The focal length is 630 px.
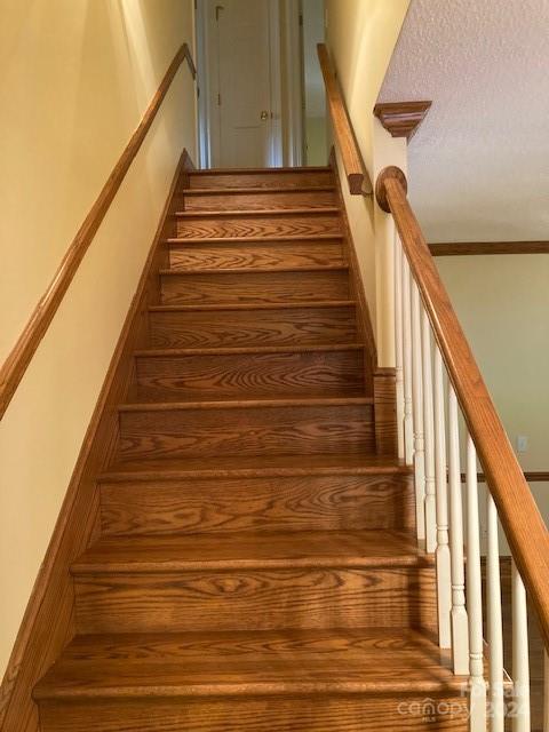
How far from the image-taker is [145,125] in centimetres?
258

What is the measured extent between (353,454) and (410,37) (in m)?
1.19

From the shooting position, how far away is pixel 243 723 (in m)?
1.34

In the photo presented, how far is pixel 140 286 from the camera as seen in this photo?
8.14 feet

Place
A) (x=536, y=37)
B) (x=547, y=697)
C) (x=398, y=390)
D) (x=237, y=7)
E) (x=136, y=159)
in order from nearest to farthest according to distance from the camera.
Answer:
(x=547, y=697)
(x=536, y=37)
(x=398, y=390)
(x=136, y=159)
(x=237, y=7)

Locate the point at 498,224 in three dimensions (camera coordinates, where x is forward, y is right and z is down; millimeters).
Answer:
(3564, 1262, -798)

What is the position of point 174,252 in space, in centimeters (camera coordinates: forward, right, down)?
(300, -48, -54)

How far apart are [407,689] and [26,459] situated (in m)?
0.94

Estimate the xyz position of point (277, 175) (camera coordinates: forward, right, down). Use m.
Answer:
(3.64, 0.02, -1.10)

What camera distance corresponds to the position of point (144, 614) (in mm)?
1569

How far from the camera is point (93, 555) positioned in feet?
5.37

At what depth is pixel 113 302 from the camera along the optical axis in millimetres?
2129

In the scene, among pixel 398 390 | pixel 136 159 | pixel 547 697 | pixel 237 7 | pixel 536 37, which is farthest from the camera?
pixel 237 7

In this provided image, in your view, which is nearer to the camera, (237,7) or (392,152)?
(392,152)

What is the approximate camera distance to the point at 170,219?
3117 mm

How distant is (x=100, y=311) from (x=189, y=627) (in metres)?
0.97

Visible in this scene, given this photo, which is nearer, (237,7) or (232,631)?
(232,631)

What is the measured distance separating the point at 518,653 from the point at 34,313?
1.17 meters

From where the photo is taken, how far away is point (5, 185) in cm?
132

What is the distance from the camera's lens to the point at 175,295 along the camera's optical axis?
280cm

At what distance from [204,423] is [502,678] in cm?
119

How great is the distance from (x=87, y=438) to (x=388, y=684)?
3.31ft
